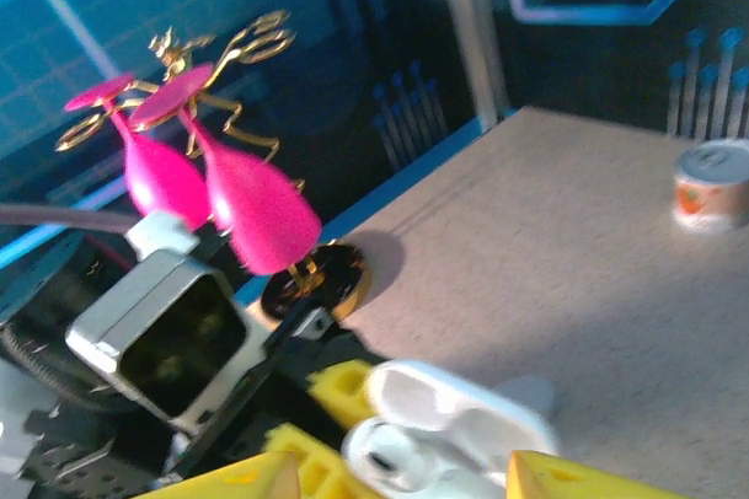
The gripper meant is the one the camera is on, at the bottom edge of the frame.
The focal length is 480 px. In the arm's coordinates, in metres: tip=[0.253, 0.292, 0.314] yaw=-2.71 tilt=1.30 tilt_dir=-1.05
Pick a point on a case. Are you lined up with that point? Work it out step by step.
Case: at (461, 459)
Where the gripper would land if lowered vertically: below the picture
Error right in the picture ~ 0.003 m
Error up in the picture ~ 0.026 m
Picture right, in the arm's axes = (cos(yaw), sin(yaw)) = (cos(-2.71), sin(-2.71)) = (-0.908, -0.418)
Picture up, in the arm's axes = (-sin(yaw), cos(yaw)) = (0.418, -0.908)
Move = error right * picture right + error up * picture up = 0.003 * (-0.908, -0.418) + 0.026 * (0.418, -0.908) = (0.008, -0.025) m
Goal = tip + move = (0.253, 0.292) + (0.008, -0.025) = (0.261, 0.267) m
Distance to move = sqrt(0.008**2 + (-0.025)**2) = 0.026 m
Lined up (within 0.02 m)? 0.026 >= 0.02, so no
